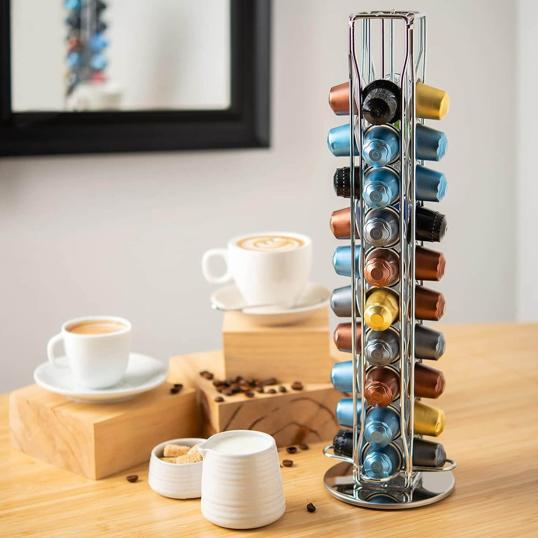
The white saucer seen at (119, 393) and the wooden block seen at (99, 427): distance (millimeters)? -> 46 mm
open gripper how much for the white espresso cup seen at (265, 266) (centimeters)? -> 7.6 cm
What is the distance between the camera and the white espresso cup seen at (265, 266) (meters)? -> 1.199 m
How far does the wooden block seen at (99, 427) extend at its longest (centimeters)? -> 18.4 cm
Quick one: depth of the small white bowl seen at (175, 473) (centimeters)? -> 104.6 cm
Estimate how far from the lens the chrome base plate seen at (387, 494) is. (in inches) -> 40.7 in
